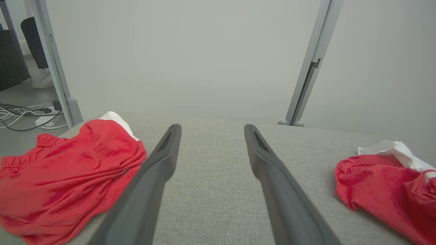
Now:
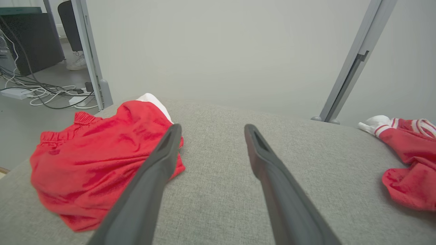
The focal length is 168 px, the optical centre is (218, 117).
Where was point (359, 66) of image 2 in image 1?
[314, 72]
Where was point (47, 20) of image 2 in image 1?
[9, 37]
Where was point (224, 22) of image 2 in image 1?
[190, 38]
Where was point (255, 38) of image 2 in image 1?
[220, 52]
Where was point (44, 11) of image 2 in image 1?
[5, 27]
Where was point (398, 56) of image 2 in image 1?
[346, 62]
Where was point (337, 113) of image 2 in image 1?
[300, 115]
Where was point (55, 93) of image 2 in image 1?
[19, 114]
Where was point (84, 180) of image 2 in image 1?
[44, 200]
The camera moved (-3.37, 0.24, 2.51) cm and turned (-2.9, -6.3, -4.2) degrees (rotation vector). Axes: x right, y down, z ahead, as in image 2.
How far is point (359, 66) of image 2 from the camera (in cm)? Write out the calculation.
In image 1: (314, 72)
Lens distortion: too large to triangulate
Depth by eye ~ 54.8 cm
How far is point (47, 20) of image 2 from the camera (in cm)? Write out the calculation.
In image 1: (9, 37)
Lens distortion: too large to triangulate
Depth by eye ~ 137.1 cm
